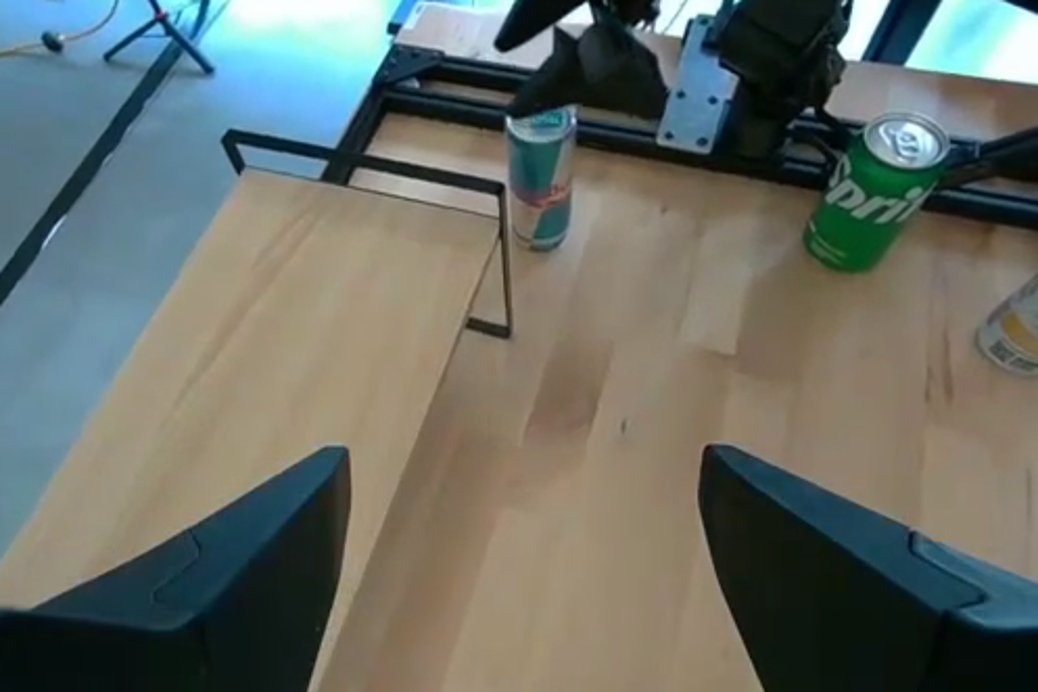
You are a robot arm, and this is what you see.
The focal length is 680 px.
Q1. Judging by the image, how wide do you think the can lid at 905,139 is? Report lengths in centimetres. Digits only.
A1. 5.7

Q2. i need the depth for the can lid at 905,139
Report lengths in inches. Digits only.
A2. 18.7

